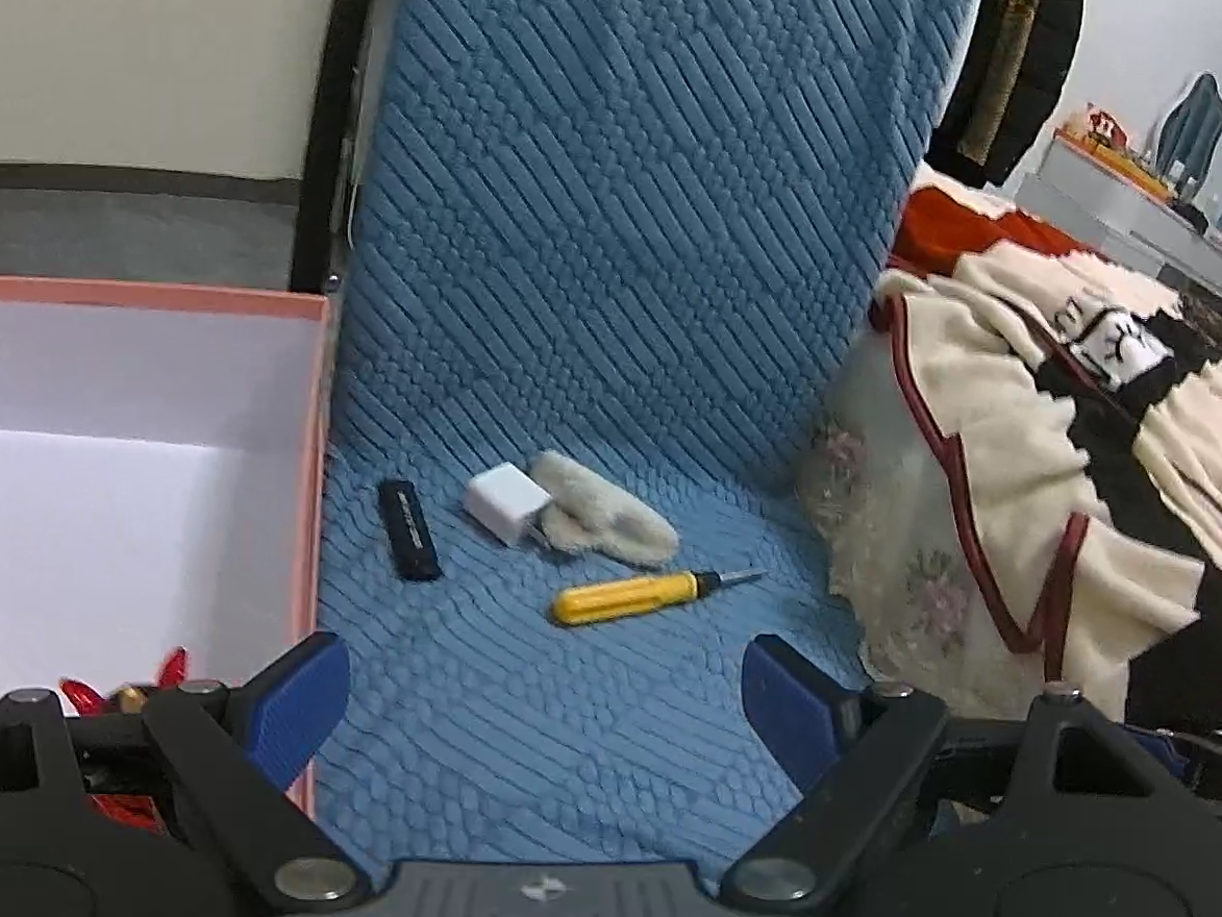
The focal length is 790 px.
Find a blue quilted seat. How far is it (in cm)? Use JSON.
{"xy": [549, 708], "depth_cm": 40.6}
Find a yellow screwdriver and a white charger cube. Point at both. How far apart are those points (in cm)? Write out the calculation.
Yellow screwdriver: at (632, 595), depth ≈ 46.8 cm
White charger cube: at (506, 503), depth ≈ 48.8 cm
Difference in the image plane ≈ 9.4 cm
Depth difference = 48.8 - 46.8 = 2.0 cm
Distance = √(difference in the image plane² + depth difference²) = √(9.4² + 2.0²) = 9.6 cm
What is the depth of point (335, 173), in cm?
41.7
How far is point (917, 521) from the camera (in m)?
0.480
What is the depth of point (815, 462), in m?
0.596
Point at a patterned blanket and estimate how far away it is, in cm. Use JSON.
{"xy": [1122, 457], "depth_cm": 40.5}
